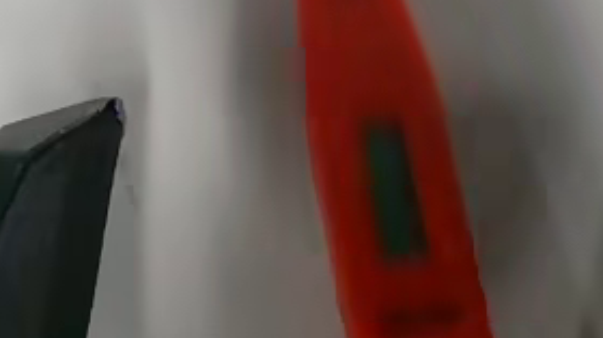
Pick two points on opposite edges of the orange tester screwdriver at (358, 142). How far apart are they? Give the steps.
True size: about 1.6 cm
Edges: (310, 152), (443, 126)
Apparent size = sqrt((443 - 310)^2 + (152 - 126)^2) = 136 px
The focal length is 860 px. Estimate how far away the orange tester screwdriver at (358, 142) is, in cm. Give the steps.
Depth = focal length * true size / apparent size = 860 * 1.6 / 136 = 10.1 cm
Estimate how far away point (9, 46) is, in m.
0.107
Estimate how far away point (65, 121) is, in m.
0.089
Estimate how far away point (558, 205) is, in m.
0.105
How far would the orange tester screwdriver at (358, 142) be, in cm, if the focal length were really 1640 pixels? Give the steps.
Depth = focal length * true size / apparent size = 1640 * 1.6 / 136 = 19.3 cm
